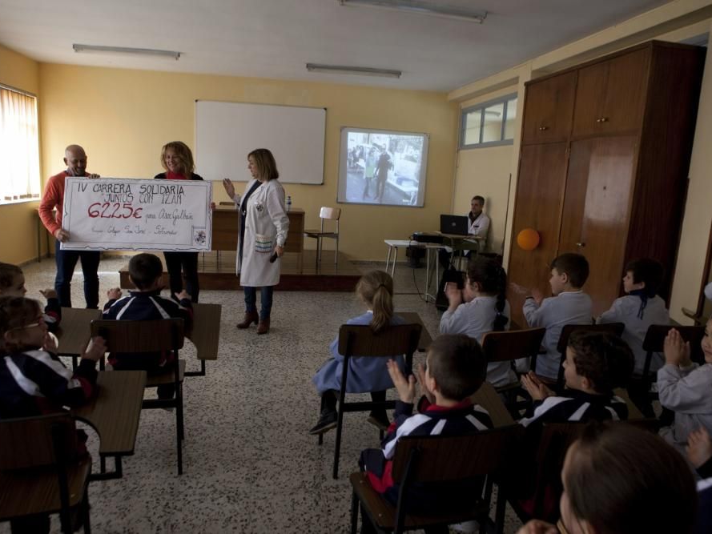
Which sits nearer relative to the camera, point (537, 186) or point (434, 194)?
point (537, 186)

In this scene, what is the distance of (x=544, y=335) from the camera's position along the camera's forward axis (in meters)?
2.47

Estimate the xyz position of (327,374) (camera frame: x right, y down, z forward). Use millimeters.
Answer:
(-136, 507, 2328)

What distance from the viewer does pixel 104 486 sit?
82.3 inches

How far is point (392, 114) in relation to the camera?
805cm

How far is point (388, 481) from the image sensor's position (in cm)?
142

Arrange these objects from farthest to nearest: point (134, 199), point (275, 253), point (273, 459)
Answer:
1. point (275, 253)
2. point (134, 199)
3. point (273, 459)

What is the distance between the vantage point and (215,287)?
570 centimetres

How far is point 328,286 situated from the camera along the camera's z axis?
5.99 metres

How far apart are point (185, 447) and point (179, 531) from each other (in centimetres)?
62

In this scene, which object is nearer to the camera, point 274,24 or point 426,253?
point 274,24

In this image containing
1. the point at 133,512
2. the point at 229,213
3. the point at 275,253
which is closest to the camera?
the point at 133,512

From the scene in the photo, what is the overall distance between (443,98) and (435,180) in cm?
134

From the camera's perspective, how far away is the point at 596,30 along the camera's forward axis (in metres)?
4.51

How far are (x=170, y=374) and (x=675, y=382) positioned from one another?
2073 millimetres

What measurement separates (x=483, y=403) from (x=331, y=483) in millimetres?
827

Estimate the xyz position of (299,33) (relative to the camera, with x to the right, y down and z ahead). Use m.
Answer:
(-0.58, -2.40, 5.07)

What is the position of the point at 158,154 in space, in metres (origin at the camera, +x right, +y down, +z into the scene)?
(-3.05, -1.74, 7.65)

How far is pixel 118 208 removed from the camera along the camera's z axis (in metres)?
3.04

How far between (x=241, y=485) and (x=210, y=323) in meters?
0.73

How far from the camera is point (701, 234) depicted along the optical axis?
326cm

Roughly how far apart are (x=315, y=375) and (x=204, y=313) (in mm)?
621

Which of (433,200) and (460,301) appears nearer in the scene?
(460,301)
